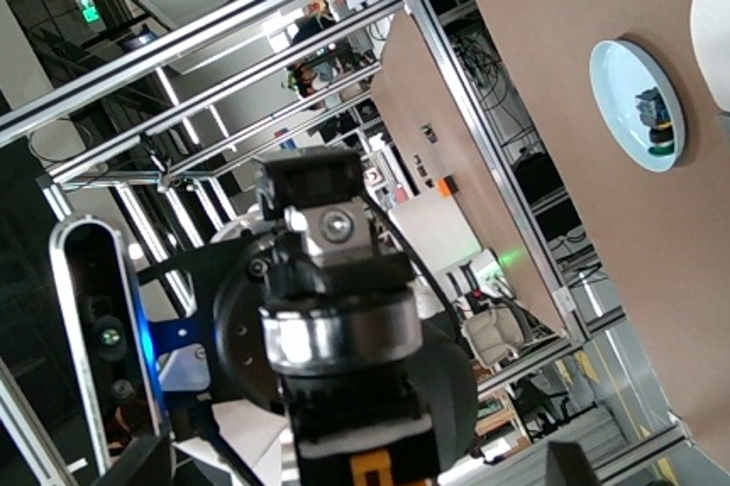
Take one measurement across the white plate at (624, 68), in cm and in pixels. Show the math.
True size: about 17.4 cm
Opposite edges: (607, 40), (670, 166)
Apparent size = sqrt((670 - 607)^2 + (166 - 40)^2) = 141 px
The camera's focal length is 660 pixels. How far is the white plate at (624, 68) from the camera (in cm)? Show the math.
Distance = focal length * true size / apparent size = 660 * 17.4 / 141 = 81.4 cm
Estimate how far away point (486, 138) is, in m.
1.916
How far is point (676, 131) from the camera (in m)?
0.750
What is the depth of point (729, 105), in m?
0.389
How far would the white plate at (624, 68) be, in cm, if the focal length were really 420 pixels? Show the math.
Distance = focal length * true size / apparent size = 420 * 17.4 / 141 = 51.8 cm
